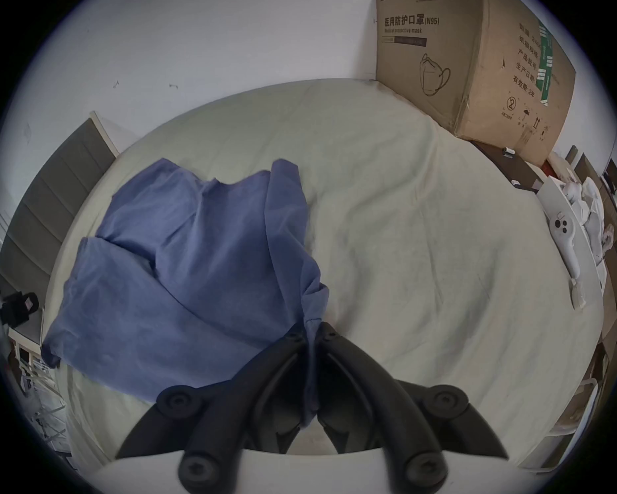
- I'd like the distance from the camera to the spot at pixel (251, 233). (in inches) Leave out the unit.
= 6.6
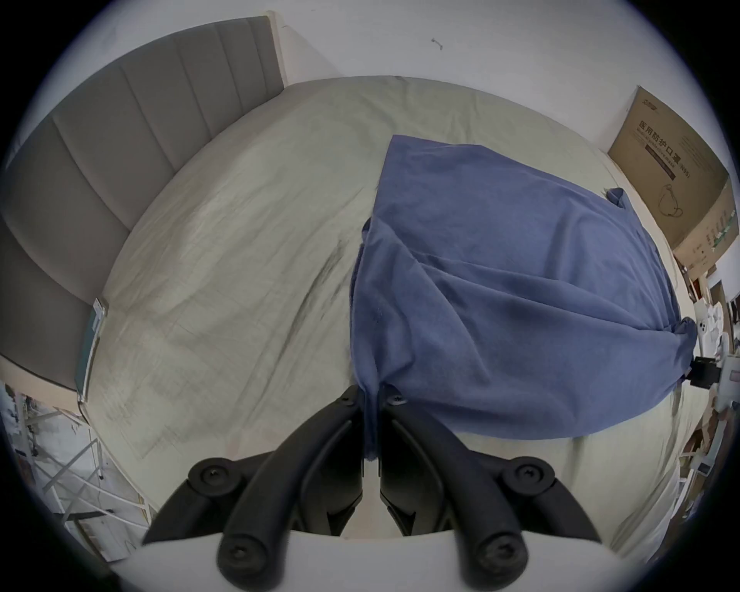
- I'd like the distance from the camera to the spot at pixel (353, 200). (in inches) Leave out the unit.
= 8.1
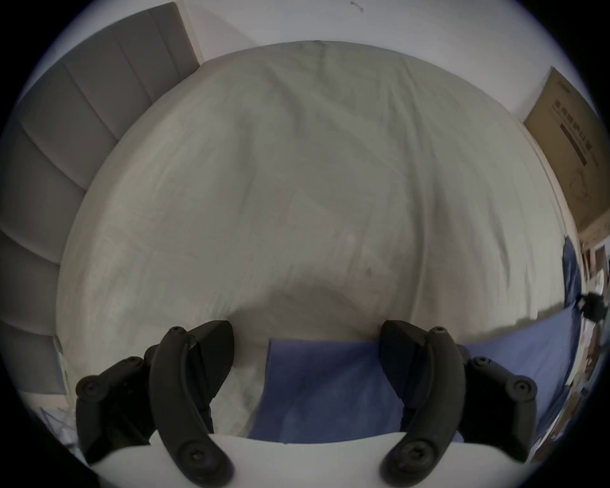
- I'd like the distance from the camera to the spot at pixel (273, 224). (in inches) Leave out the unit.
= 4.4
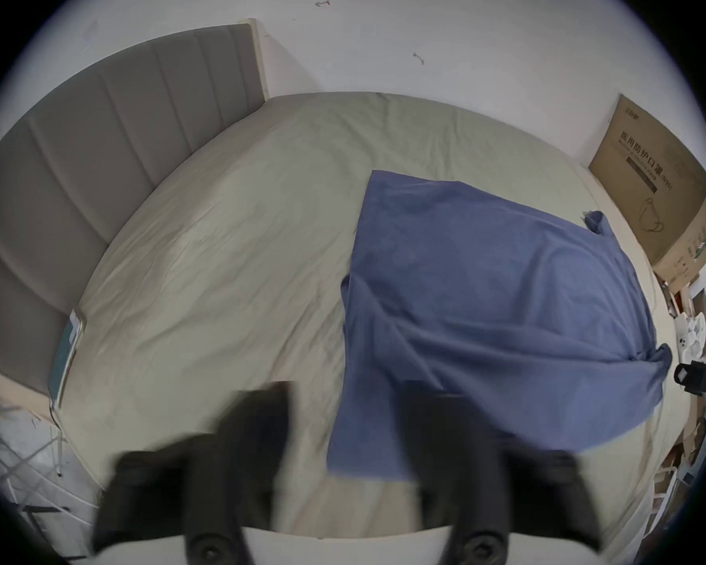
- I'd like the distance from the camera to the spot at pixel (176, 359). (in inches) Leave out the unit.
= 6.3
